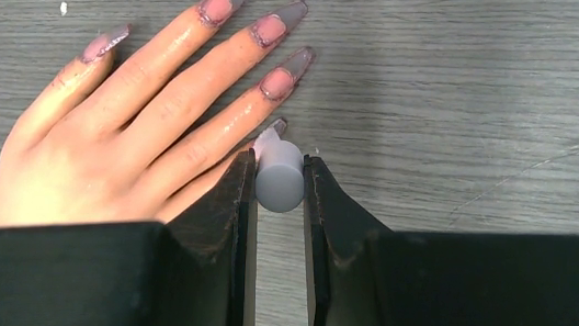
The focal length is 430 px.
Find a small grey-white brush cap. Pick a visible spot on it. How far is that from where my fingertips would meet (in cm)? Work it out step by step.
Where the fingertips would meet: at (284, 167), depth ≈ 14.9 cm
Small grey-white brush cap: at (280, 177), depth ≈ 12.6 cm
Forward = object depth - fingertip depth = 12.6 - 14.9 = -2.3 cm
Right of the fingertips ≈ -0.1 cm
Down from the fingertips ≈ 0.0 cm
Total distance = √(forward² + right² + down²) = √((-2.3)² + (-0.1)² + 0.0²) = 2.3 cm
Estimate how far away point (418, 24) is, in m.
0.16
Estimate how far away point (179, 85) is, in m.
0.16
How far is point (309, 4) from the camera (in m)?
0.17
